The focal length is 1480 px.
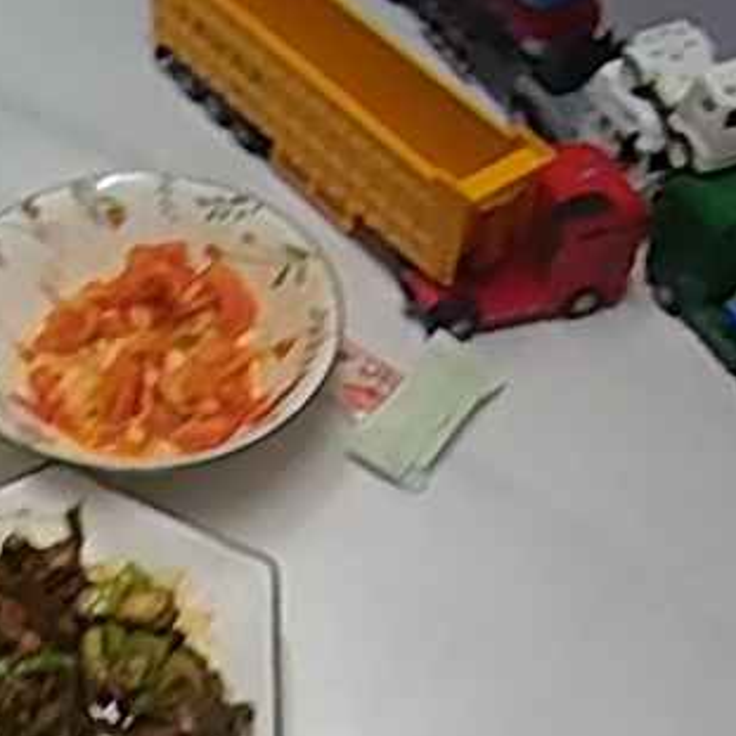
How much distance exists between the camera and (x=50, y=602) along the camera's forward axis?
2.042 ft

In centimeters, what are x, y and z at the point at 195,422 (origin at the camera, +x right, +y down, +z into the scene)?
(-8.3, 2.6, 70.4)

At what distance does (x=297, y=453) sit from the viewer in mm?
720

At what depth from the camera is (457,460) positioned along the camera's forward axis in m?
0.73

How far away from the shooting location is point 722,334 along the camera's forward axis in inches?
30.55

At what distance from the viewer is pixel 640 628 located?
2.259ft

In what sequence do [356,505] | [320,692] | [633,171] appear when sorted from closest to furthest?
[320,692], [356,505], [633,171]

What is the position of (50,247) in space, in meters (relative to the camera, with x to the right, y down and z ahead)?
(-0.162, -0.061, 0.752)

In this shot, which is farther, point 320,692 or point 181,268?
point 181,268

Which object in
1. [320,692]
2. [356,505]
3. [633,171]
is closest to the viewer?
[320,692]

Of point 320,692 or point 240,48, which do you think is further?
point 240,48

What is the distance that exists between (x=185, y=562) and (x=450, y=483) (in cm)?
14.2

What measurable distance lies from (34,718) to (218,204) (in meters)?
0.29

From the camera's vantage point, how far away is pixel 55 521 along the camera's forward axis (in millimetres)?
655

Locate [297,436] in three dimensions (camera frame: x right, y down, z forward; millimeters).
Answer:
(-35, 34, 726)

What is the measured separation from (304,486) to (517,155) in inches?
7.88

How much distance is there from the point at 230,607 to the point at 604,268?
0.935 ft

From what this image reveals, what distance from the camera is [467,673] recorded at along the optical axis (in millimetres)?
656

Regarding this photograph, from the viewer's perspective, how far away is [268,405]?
70.0 centimetres

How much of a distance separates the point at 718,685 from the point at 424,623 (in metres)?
0.14

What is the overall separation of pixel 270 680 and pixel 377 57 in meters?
0.37

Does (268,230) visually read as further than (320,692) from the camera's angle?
Yes

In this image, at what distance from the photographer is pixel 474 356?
76.2 cm
